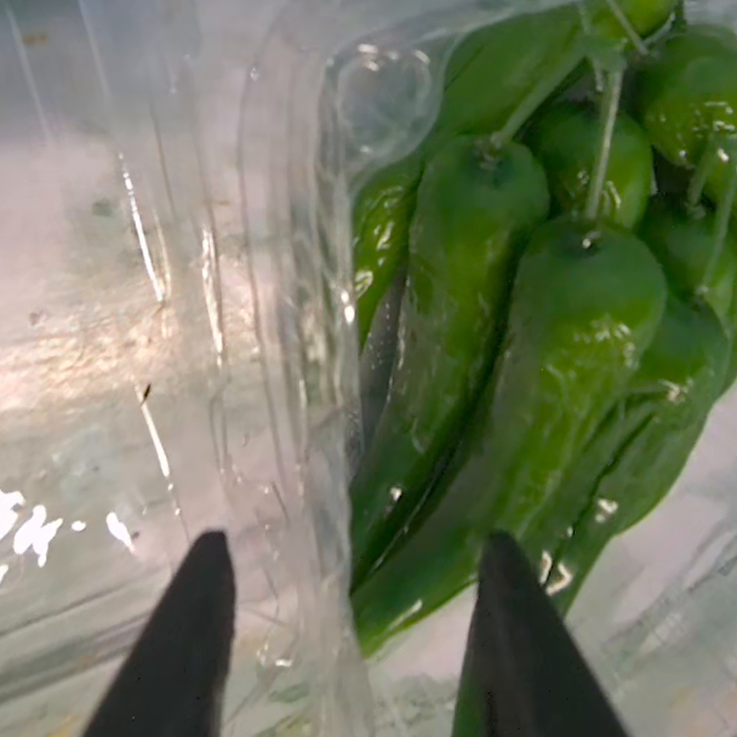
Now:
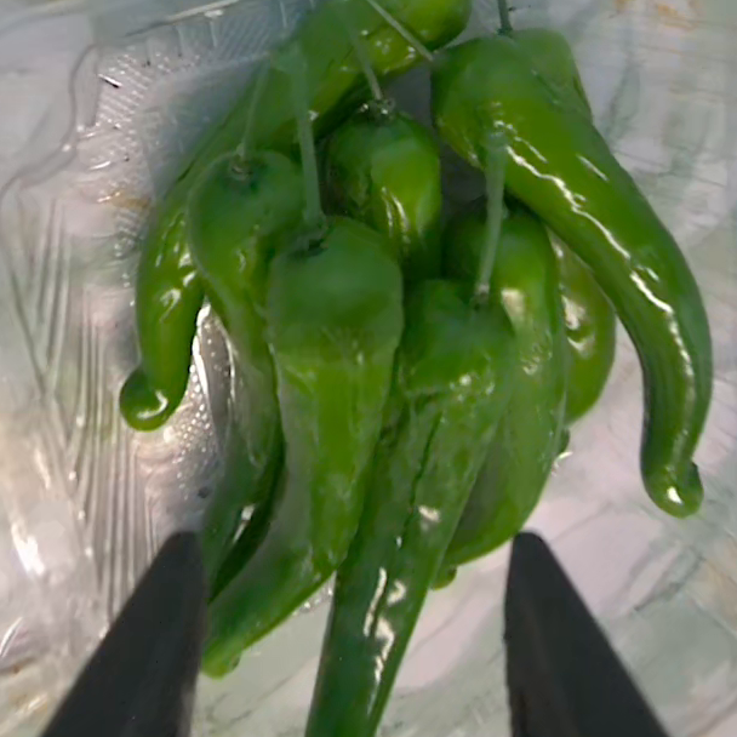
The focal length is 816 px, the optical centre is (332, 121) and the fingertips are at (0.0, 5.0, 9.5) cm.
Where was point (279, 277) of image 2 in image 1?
[535, 274]
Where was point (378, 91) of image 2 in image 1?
[603, 85]
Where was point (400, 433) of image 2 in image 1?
[604, 428]
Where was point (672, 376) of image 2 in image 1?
out of view
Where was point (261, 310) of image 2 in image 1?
[489, 302]
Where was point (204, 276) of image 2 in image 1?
[413, 262]
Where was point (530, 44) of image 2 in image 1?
[726, 42]
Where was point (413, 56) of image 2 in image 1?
[625, 48]
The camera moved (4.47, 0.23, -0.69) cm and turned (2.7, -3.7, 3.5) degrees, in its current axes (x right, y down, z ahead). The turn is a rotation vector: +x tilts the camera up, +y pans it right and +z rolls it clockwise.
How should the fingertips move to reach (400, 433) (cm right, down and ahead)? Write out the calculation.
In image 1: (604, 428)
Lens distortion: small
With the camera's turn undone = (604, 428) rotated by (-2.7, 3.7, -3.5) degrees = (690, 461)
Disparity in x = 690 - 400 = 290 px
Pixels from centre = 690 - 332 = 358 px
Depth = (focal length * move right - pixels from centre * move ahead) / disparity = (816 * 4.47 - 358 * (-0.69)) / 290 = (3647.52 - (-247.02)) / 290 = 3894.54 / 290 = 13.4 cm
Right of the camera ≈ 1.1 cm
Down from the camera ≈ 4.8 cm
Offset = (right, down, depth) - fingertips = (1.1, 4.8, 13.4) - (0.0, 5.0, 9.5) = (1.1, -0.2, 3.9) cm
Would the fingertips close on that exact spot? no
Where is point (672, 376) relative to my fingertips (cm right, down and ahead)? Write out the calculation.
In image 1: out of view, so can't triangulate
Estimated depth ≈ 15.6 cm
Right of the camera ≈ 6.5 cm
Down from the camera ≈ 4.6 cm
Offset = (right, down, depth) - fingertips = (6.5, 4.6, 15.6) - (0.0, 5.0, 9.5) = (6.5, -0.4, 6.1) cm
Would the fingertips close on that exact spot? no
